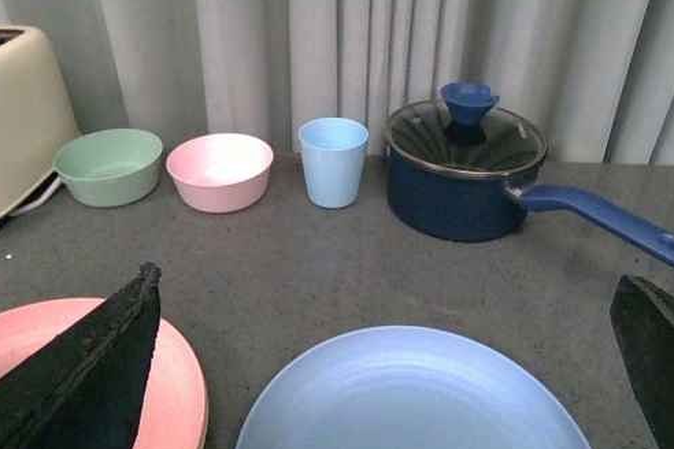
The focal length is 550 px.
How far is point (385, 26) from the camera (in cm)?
62.8
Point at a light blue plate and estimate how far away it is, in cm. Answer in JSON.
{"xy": [417, 415], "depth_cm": 38.1}
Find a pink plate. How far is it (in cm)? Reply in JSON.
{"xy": [178, 381], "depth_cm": 37.4}
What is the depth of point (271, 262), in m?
0.527
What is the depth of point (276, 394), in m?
0.370
